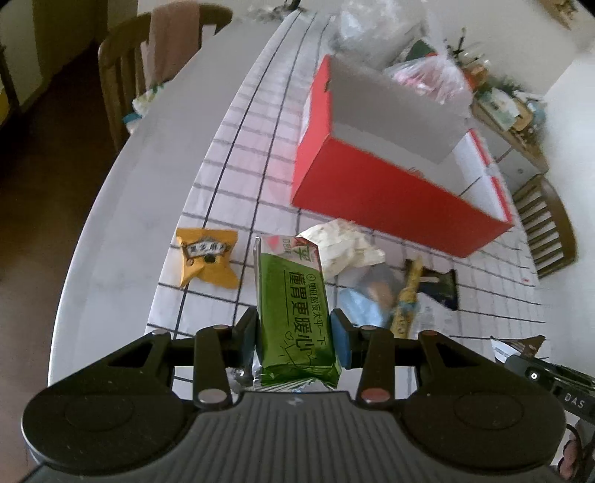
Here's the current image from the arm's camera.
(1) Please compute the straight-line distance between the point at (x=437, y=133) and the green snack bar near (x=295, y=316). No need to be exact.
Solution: 0.44m
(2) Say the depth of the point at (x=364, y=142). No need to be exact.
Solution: 0.42m
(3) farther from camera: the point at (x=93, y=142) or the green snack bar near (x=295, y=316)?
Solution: the point at (x=93, y=142)
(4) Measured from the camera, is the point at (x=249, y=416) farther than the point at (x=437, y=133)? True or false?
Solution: false
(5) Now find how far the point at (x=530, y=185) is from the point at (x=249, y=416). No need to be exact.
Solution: 1.43m
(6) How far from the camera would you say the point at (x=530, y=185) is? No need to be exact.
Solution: 0.91m
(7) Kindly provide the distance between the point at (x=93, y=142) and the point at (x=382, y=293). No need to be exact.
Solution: 1.59m
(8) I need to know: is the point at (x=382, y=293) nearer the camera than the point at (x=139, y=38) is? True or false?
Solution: true
